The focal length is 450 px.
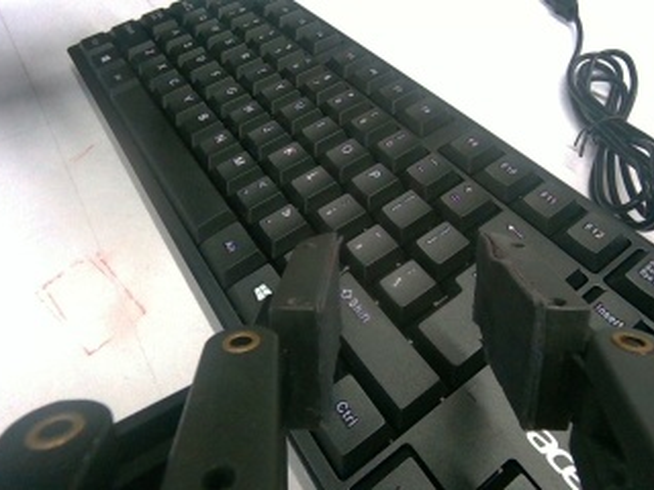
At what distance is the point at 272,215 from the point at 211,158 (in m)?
0.05

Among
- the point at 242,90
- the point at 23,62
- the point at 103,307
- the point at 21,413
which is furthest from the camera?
the point at 23,62

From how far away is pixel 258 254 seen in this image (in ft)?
0.51

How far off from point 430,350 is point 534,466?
1.53 inches

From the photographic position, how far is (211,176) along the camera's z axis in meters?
0.19

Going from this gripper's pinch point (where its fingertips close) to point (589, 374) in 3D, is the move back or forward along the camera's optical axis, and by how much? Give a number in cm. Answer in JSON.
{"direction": "back", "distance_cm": 4.8}

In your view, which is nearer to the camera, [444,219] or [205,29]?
[444,219]

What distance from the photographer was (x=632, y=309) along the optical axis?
4.77 inches

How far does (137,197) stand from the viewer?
210 millimetres

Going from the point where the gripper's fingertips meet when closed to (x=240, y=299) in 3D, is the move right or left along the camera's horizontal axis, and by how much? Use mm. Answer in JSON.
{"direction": "left", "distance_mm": 47}

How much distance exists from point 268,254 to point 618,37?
24.2 centimetres

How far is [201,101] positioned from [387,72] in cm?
8.9

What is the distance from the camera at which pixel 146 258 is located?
0.614ft

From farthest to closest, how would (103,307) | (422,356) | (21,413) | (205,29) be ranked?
1. (205,29)
2. (103,307)
3. (21,413)
4. (422,356)

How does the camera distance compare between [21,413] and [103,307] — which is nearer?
[21,413]

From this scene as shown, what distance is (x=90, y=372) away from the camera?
6.28 inches

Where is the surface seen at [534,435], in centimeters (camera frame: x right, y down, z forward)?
(5.4, 5.0, 11.0)

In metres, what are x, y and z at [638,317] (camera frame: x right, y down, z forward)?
(0.090, 0.021, 0.119)

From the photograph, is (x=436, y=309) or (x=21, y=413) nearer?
(x=436, y=309)

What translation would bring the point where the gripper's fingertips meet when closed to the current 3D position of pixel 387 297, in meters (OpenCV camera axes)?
(-0.001, 0.010, 0.026)

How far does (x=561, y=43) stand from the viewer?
0.24m

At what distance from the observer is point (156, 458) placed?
2.52 inches

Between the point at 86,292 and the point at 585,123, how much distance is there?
0.748 ft

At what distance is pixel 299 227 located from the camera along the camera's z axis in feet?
0.52

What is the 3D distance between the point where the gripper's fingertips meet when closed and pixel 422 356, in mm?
30

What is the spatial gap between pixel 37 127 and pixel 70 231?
8.9 cm

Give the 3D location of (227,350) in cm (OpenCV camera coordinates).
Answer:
(-1.5, 1.6, 6.9)
